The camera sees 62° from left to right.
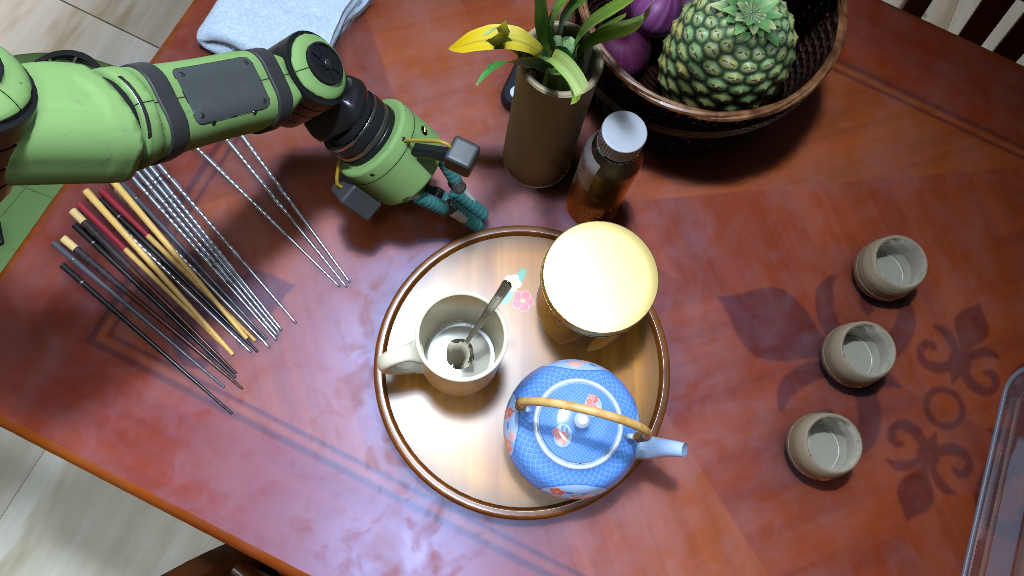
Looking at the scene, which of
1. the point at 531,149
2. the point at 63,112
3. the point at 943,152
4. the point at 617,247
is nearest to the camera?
the point at 63,112

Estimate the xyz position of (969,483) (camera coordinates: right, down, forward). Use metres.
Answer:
(0.453, 0.194, 0.853)

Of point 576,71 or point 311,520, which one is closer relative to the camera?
point 576,71

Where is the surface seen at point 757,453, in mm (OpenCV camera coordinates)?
(241, 162, 845)

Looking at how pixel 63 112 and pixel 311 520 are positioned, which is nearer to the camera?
pixel 63 112

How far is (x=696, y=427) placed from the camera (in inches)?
33.36

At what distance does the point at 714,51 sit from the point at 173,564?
4.088ft

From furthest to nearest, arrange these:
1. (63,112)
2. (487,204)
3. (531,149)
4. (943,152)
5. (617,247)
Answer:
(943,152), (487,204), (531,149), (617,247), (63,112)

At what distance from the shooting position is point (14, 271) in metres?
0.836

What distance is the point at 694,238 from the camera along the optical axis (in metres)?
0.901

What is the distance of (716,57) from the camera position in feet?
2.581

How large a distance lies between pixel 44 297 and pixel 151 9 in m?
1.133

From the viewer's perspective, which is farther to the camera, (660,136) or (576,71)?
(660,136)

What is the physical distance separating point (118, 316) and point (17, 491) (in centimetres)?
88.3

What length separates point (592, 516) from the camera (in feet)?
2.679

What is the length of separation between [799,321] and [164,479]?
0.639 meters

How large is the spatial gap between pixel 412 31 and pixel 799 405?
56.7 centimetres

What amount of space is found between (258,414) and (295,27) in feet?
1.330

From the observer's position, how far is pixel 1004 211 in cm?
93.8

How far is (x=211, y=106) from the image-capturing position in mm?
600

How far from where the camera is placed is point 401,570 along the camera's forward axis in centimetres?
79.0

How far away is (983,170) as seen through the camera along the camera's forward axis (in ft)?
3.115

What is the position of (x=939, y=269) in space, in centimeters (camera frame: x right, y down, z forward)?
(45.3, -2.0, 91.3)
